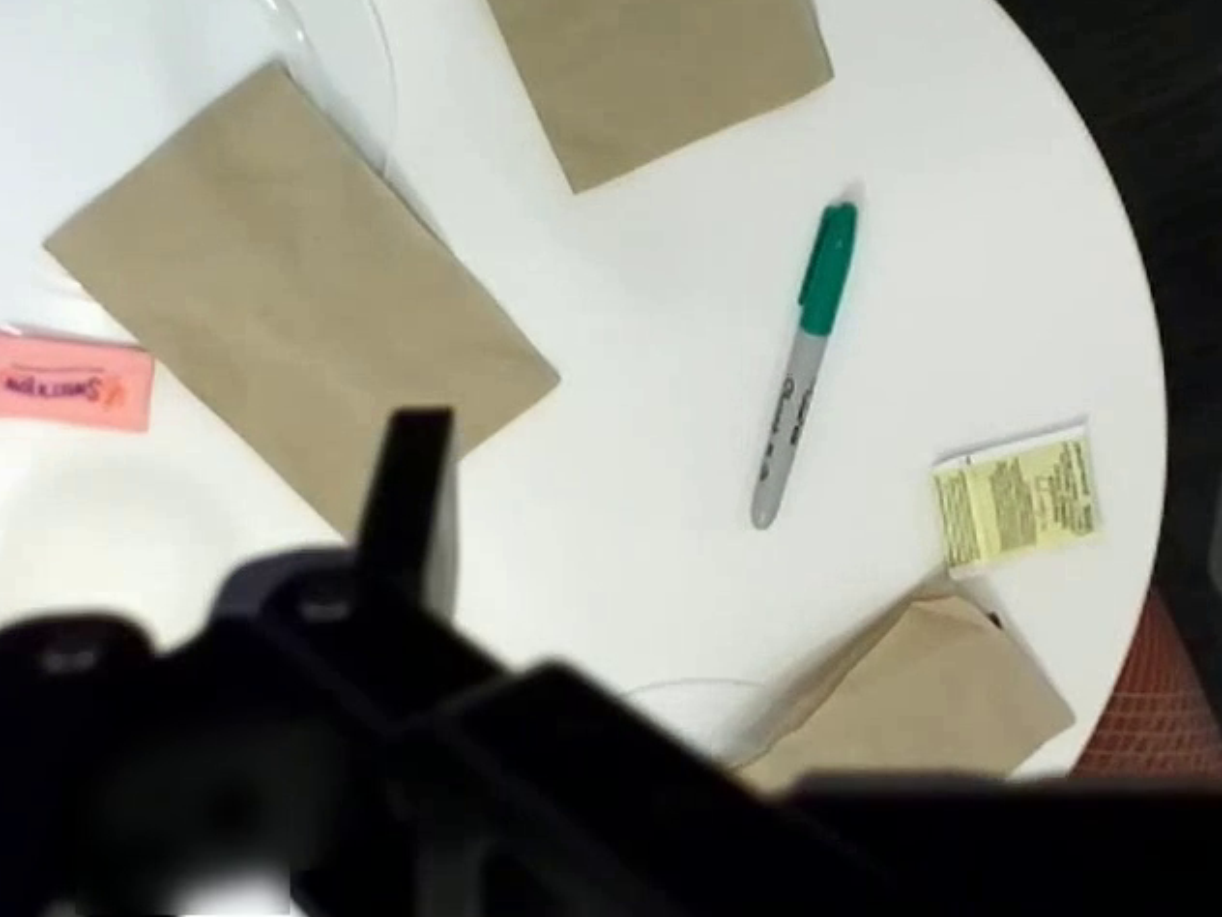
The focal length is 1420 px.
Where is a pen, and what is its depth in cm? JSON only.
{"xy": [836, 233], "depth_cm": 52.8}
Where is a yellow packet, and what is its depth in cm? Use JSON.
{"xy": [1016, 488], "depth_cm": 58.3}
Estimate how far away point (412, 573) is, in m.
0.124
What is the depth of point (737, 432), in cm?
56.1
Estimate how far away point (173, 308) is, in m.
0.508
